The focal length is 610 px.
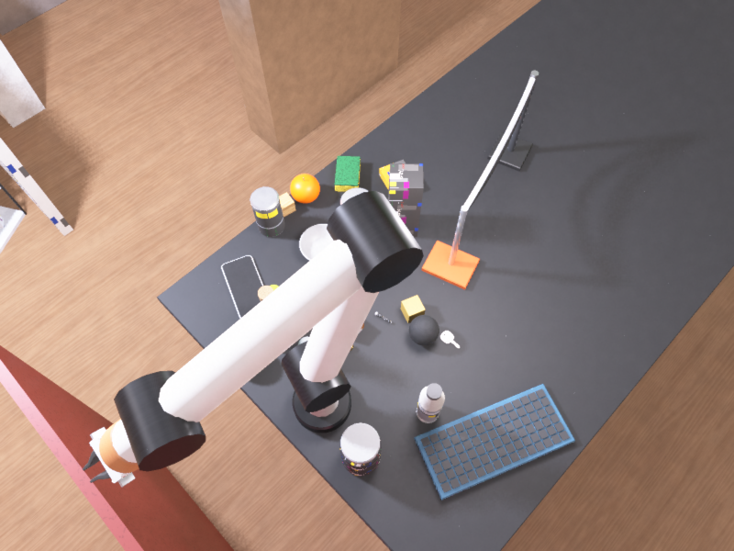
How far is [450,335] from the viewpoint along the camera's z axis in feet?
4.431

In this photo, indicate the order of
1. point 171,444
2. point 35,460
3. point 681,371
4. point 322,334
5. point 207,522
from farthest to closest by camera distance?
1. point 681,371
2. point 35,460
3. point 207,522
4. point 322,334
5. point 171,444

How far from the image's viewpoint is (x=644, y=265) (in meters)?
1.437

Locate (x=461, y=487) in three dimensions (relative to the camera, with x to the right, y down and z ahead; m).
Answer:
(0.184, 0.415, 1.188)

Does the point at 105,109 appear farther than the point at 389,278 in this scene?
Yes

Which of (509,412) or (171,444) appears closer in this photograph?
(171,444)

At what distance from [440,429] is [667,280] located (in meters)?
0.655

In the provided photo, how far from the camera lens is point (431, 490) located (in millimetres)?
1198

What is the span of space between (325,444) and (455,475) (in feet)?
0.882

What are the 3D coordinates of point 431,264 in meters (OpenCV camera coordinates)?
(0.152, -0.025, 1.422)

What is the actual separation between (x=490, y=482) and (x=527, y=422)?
143 mm

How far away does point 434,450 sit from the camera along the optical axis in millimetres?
1221

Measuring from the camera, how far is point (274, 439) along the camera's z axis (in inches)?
78.15

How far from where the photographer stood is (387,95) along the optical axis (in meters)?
2.704

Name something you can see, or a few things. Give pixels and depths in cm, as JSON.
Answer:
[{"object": "keyboard", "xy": [493, 441], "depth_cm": 122.7}, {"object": "box", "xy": [406, 193], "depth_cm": 131.8}, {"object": "ball", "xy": [424, 330], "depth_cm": 129.1}, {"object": "block", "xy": [412, 308], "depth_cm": 134.2}]

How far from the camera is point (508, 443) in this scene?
1.228 metres

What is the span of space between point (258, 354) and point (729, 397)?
1885mm

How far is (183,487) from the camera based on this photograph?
1915 mm
